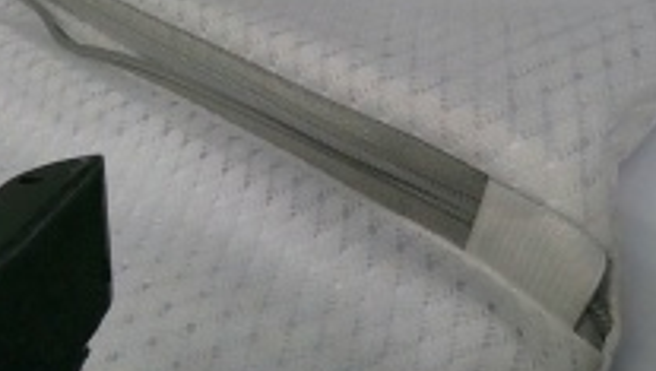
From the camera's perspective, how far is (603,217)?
123 mm

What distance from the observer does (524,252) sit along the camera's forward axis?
127 mm

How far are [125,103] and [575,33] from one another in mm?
108

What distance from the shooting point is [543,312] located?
0.411ft

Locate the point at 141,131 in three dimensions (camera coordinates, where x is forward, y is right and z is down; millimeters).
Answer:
(167, -46, -13)

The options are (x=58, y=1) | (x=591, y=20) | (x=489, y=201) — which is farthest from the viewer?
(x=58, y=1)

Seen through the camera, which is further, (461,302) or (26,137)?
(26,137)

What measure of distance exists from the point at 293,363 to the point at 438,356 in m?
0.026

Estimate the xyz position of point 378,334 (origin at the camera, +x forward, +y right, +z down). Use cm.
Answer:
(13.0, 0.9, 2.7)

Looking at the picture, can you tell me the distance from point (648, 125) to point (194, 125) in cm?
10.2

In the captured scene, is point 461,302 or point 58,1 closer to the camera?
point 461,302

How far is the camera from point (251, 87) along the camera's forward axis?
0.498 ft

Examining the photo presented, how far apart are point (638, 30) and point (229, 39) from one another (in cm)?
9.2

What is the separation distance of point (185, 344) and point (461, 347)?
5.1cm

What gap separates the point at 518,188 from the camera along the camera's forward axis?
0.126m

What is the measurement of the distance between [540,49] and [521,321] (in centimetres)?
5.7

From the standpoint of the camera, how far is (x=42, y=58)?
0.601 feet

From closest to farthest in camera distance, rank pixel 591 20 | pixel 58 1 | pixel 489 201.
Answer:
pixel 489 201, pixel 591 20, pixel 58 1

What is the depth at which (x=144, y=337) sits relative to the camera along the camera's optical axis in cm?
13.5

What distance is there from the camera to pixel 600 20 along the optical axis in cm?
15.7

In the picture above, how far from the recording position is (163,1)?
6.32 inches

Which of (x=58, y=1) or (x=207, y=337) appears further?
(x=58, y=1)

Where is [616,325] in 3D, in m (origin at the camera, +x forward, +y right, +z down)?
(0.123, 0.051, 0.024)
